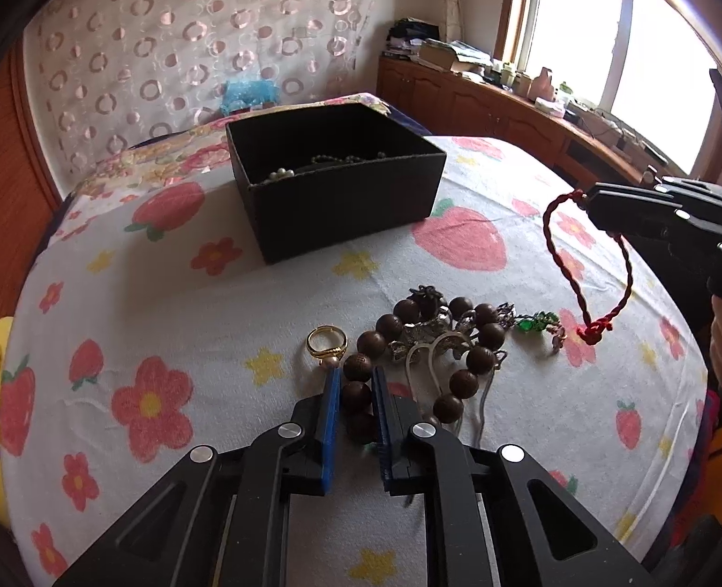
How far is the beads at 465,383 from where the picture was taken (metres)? approximately 0.114m
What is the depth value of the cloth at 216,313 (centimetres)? approximately 14.5cm
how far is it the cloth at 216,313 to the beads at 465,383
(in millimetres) approximately 131mm
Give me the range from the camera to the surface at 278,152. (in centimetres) approximately 22.6cm
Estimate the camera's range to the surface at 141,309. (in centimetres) approximately 14.1cm
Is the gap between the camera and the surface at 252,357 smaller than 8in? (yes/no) yes
